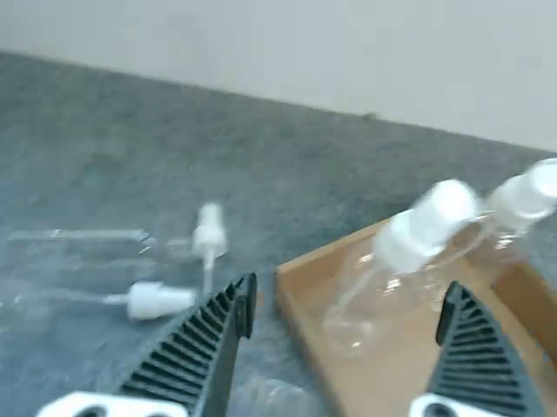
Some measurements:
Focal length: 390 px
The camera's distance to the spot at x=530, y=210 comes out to 17.9cm.
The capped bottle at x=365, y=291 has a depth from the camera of 19.9cm.
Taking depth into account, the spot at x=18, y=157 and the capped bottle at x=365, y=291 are 31.5cm apart.
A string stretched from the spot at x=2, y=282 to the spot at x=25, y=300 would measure 2.4cm.
